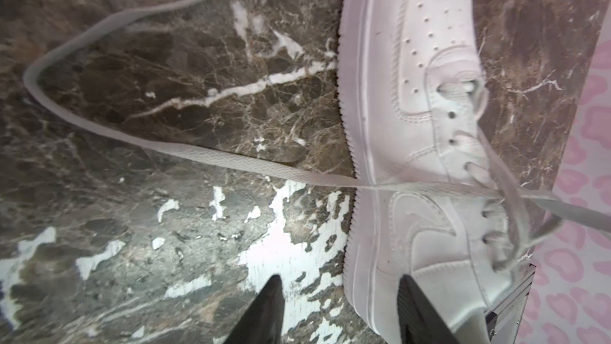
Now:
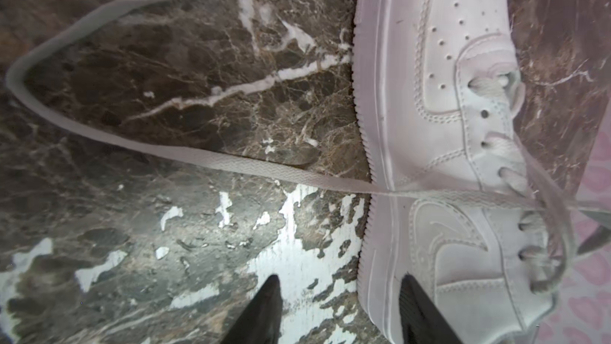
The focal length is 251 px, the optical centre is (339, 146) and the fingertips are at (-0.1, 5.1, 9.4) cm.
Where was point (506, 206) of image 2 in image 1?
[471, 195]
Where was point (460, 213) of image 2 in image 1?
[432, 203]
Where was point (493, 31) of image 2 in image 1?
[458, 43]
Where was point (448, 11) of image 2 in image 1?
[420, 26]
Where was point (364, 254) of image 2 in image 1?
[349, 249]
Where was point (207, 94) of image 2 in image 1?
[204, 95]
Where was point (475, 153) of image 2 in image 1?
[444, 149]
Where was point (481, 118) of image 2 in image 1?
[449, 118]
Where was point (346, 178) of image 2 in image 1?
[331, 174]
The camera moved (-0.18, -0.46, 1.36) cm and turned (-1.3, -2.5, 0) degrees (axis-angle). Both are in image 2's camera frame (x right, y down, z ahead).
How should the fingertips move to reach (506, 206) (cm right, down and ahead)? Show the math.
In image 1: (471, 195)
Lens distortion: small
Without the rotation = (471, 195) rotated by (1.3, 2.5, 0) degrees = (485, 190)
Parallax in x = 485 - 506 = -21 px
Pixels from centre = 485 - 339 = 146 px
Depth = (focal length * move right - pixels from centre * move ahead) / parallax = (251 * (-0.18) - 146 * 1.36) / (-21) = (-45.18 - 198.56) / (-21) = -243.74 / (-21) = 11.6 cm
Right of the camera: about 7.8 cm
Down from the camera: about 2.6 cm
From the fingertips = (right, down, depth) - fingertips = (7.8, 2.6, 11.6) - (-0.1, 5.1, 9.4) = (7.9, -2.5, 2.2) cm
Between the fingers? no
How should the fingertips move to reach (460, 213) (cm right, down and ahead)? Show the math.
In image 1: (432, 203)
Lens distortion: small
Without the rotation = (432, 203) rotated by (1.3, 2.5, 0) degrees = (444, 198)
Parallax in x = 444 - 460 = -16 px
Pixels from centre = 444 - 339 = 105 px
Depth = (focal length * move right - pixels from centre * move ahead) / parallax = (251 * (-0.18) - 105 * 1.36) / (-16) = (-45.18 - 142.8) / (-16) = -187.98 / (-16) = 11.7 cm
Right of the camera: about 5.7 cm
Down from the camera: about 2.9 cm
From the fingertips = (right, down, depth) - fingertips = (5.7, 2.9, 11.7) - (-0.1, 5.1, 9.4) = (5.8, -2.2, 2.3) cm
Between the fingers? no
